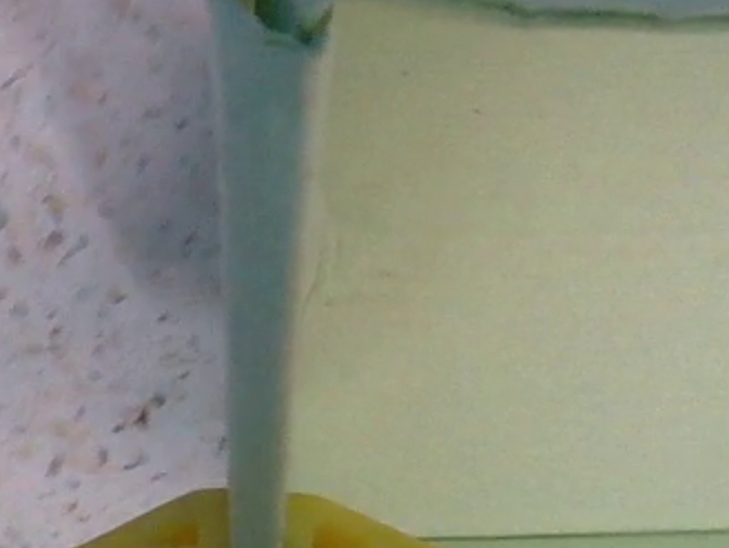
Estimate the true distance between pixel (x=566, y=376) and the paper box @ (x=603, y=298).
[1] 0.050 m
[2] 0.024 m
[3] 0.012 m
[3] 0.012 m
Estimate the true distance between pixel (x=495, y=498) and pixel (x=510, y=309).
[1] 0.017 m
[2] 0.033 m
[2] 0.033 m
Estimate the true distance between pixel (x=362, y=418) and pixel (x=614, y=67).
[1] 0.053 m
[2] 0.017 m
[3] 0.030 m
[1] 0.053 m
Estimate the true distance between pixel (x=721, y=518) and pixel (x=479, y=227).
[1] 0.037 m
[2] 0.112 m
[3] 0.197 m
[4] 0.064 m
[4] 0.064 m
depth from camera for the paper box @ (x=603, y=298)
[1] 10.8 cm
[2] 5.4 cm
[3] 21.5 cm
[1] 10.8 cm
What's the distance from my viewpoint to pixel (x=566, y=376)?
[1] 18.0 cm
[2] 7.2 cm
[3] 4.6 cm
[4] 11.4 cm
[4] 11.4 cm
